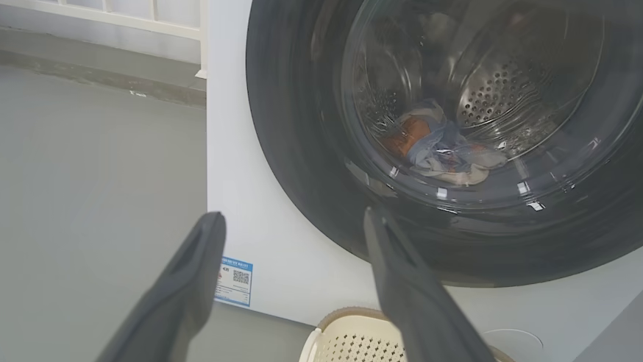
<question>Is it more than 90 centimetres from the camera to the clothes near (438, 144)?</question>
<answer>No</answer>
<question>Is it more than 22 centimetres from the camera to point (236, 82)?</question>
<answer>Yes</answer>
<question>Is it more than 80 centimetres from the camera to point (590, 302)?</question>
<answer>No</answer>
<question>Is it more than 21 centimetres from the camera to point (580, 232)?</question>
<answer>Yes</answer>
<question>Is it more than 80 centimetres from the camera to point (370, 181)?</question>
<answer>No</answer>
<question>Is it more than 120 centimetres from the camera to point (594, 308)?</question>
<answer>No</answer>
